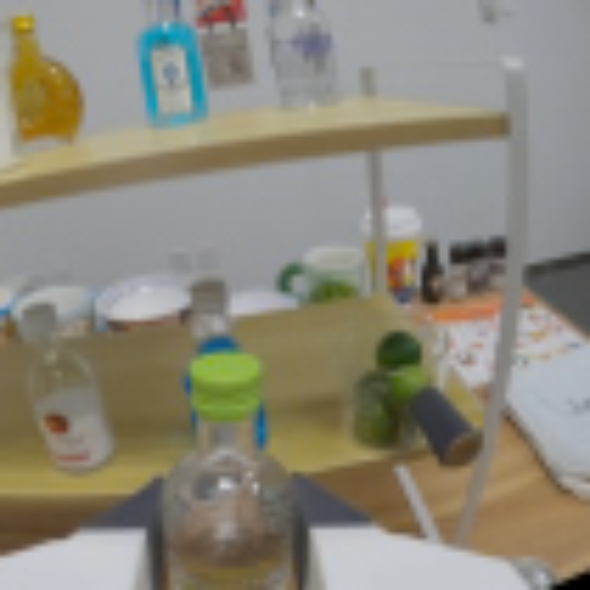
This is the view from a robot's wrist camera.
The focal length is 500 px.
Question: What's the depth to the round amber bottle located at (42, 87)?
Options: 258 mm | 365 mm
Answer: 258 mm

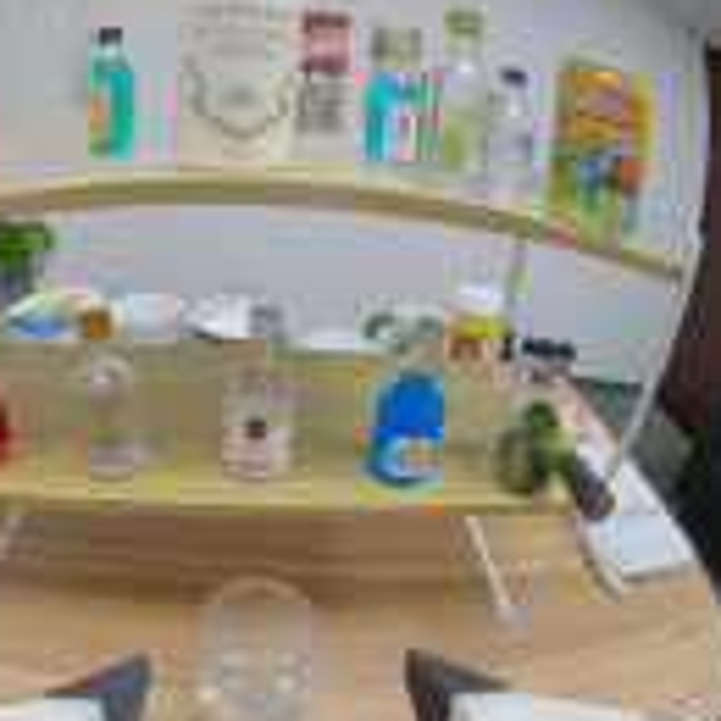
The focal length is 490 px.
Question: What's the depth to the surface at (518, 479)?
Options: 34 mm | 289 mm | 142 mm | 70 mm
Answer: 289 mm

